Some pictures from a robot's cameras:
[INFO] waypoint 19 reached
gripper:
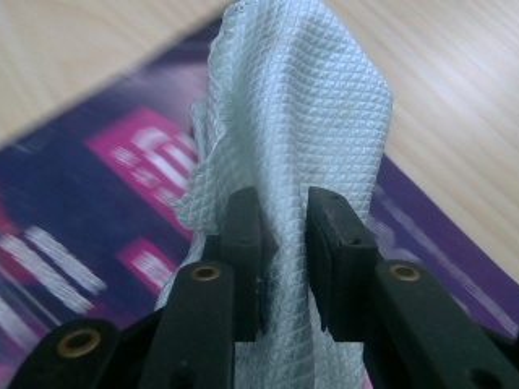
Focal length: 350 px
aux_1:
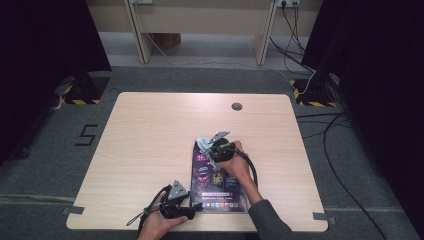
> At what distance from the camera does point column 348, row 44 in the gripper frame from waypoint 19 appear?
5.1 inches
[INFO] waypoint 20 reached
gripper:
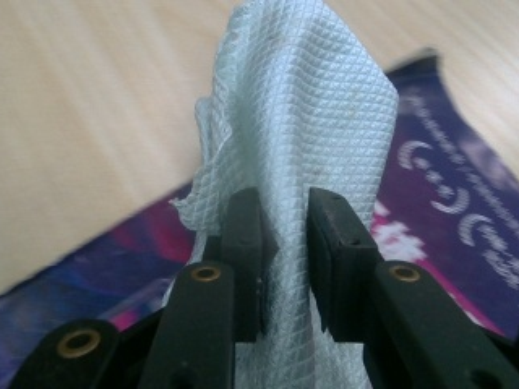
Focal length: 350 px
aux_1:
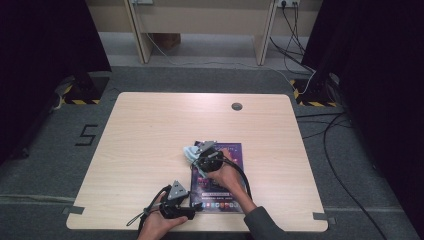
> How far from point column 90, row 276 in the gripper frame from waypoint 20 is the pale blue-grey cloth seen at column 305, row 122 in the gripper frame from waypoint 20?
3.3 inches
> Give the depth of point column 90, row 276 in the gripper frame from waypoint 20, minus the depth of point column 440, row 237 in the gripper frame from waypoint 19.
-0.9 inches
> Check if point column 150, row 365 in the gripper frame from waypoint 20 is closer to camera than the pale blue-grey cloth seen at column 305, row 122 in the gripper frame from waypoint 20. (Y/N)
Y
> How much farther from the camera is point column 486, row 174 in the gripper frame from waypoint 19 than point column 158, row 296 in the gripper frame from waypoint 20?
1.5 inches
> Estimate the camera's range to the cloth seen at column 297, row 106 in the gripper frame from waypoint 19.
4.3 inches
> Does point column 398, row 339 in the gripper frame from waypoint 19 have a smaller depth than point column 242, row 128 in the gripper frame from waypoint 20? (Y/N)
Y
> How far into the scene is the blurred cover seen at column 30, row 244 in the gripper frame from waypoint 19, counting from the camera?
4.1 inches
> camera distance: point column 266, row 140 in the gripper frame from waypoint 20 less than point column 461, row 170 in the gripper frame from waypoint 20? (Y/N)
Y
